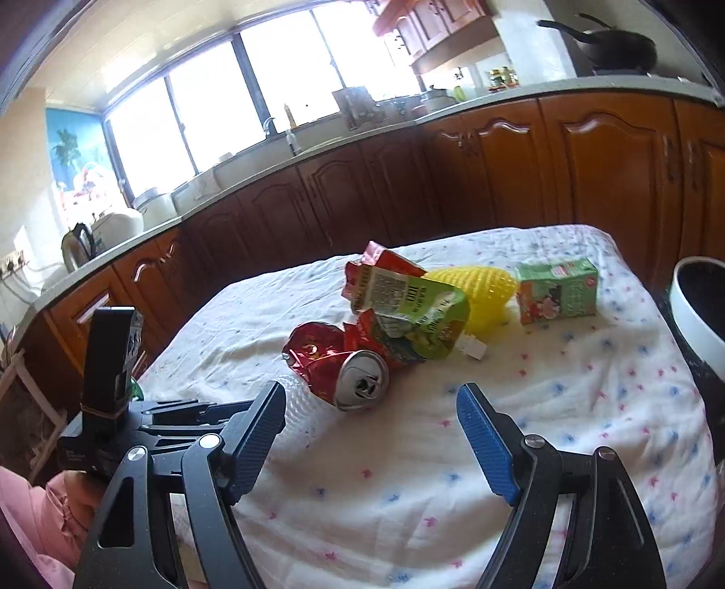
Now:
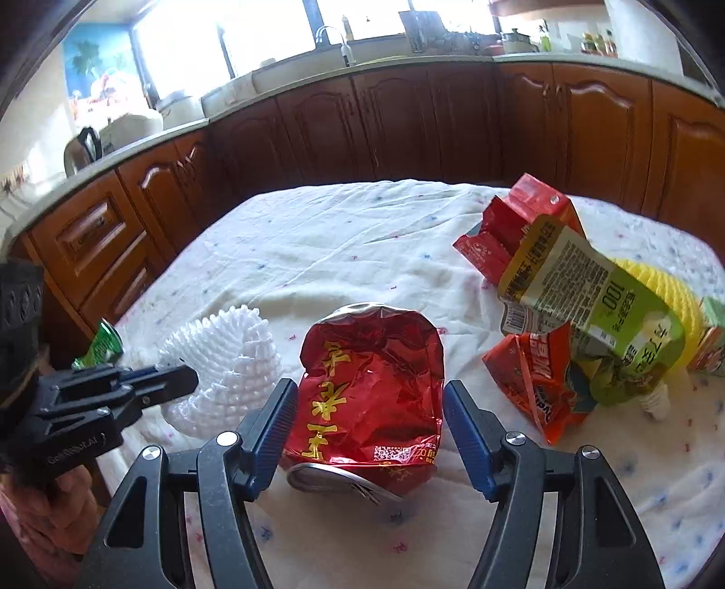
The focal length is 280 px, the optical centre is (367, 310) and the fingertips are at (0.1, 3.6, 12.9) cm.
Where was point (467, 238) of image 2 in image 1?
[344, 289]
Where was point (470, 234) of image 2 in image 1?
[345, 286]
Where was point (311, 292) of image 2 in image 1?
[267, 339]
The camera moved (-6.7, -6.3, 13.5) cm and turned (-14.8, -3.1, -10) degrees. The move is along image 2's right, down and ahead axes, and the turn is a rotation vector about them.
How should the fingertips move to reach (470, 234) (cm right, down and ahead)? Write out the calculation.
Same point in image 1: (345, 286)
Lens distortion: too large to triangulate
Estimated depth ≈ 17.8 cm
Right of the camera ≈ 7.0 cm
Down from the camera ≈ -5.2 cm
From the fingertips = (right, down, depth) − fingertips = (7.0, -5.2, 17.8) − (0.1, 3.6, 12.9) = (6.9, -8.8, 4.9) cm
Between the fingers? no
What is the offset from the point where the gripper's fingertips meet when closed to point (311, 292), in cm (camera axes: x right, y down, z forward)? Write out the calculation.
Same point in image 1: (267, 339)
Lens distortion: small
Corrected for the turn = (267, 339) rotated by (14.8, 3.1, 10) degrees = (285, 250)
Shift in y = 250 − 292 = -42 px
Pixels from centre = 250 − 310 = -60 px
Depth = (focal length × move down − pixels from centre × move ahead) / shift = (280 × (-6.3) − (-60) × 13.5) / (-42) = (-1764 − (-810)) / (-42) = -954 / (-42) = 22.7 cm
Right of the camera ≈ -4.7 cm
Down from the camera ≈ -1.5 cm
From the fingertips = (right, down, depth) − fingertips = (-4.7, -1.5, 22.7) − (0.1, 3.6, 12.9) = (-4.8, -5.1, 9.8) cm
Between the fingers? no
